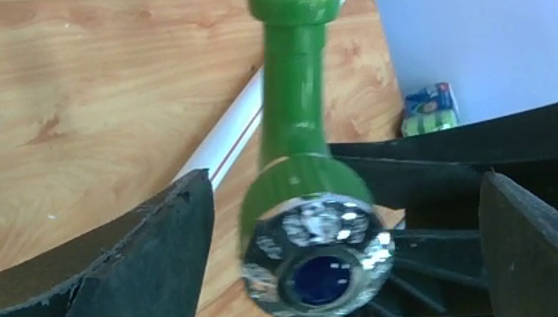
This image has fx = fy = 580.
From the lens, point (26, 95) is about 31 cm away.
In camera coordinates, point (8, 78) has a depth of 30 cm.
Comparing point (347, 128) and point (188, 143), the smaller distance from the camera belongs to point (188, 143).
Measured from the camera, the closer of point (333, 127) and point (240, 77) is point (240, 77).
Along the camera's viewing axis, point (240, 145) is 41 cm out.
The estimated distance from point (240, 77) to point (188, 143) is 9 cm.
